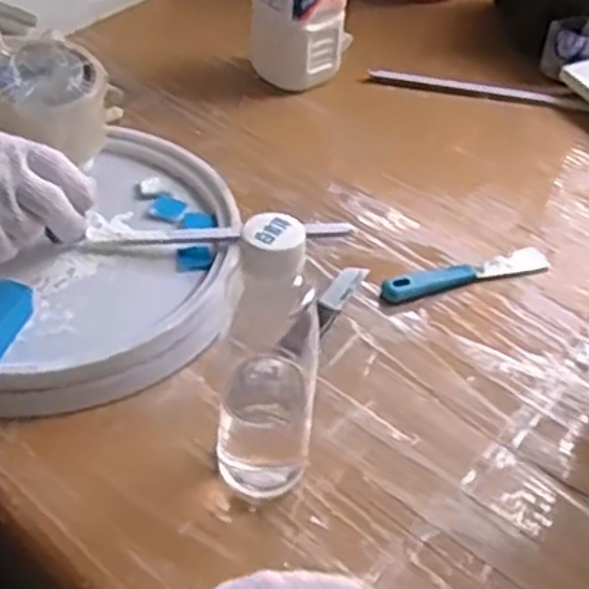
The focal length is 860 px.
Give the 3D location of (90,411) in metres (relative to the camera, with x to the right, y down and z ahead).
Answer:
(-0.135, 0.077, 0.566)

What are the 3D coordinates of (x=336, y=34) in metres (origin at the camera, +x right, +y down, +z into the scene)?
(0.042, -0.262, 0.868)

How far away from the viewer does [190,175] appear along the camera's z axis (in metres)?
0.70

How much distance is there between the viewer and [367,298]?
2.183ft

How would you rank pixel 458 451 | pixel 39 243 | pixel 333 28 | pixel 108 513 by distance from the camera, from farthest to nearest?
pixel 333 28, pixel 39 243, pixel 458 451, pixel 108 513

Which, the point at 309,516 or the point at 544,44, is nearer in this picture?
the point at 309,516

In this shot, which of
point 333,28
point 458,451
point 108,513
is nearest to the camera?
point 108,513

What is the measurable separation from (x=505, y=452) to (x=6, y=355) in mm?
332

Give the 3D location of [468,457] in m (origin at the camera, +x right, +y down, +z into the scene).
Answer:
(0.113, 0.105, 0.559)

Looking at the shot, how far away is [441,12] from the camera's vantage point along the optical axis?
3.398ft

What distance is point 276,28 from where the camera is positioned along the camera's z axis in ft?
2.76

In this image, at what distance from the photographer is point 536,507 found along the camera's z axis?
52.9cm

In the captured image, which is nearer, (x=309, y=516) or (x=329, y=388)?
(x=309, y=516)

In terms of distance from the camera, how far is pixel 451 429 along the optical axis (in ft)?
1.90

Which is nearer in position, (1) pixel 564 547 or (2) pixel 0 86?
(1) pixel 564 547

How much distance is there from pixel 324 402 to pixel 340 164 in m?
0.34

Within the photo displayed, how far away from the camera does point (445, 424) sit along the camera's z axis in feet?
1.91

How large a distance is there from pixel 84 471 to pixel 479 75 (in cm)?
63.3

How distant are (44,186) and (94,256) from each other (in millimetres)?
76

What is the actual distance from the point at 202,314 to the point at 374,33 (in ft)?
1.72

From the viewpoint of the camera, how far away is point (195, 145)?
817 millimetres

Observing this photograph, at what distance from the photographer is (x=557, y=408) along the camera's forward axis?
59.7cm

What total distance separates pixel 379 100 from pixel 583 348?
36.9 cm
